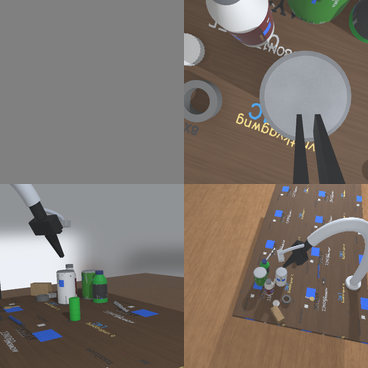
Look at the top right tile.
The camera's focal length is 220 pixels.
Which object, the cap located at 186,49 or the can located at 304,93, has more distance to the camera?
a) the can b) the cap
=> b
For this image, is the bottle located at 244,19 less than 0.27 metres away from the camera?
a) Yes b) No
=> a
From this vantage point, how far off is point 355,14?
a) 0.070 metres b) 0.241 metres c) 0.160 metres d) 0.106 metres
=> b
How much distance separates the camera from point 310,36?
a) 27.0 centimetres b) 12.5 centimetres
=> a
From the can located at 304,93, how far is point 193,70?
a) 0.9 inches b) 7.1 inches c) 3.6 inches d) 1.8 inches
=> b
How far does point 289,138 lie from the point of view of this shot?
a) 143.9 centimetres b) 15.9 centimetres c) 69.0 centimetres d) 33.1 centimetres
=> b
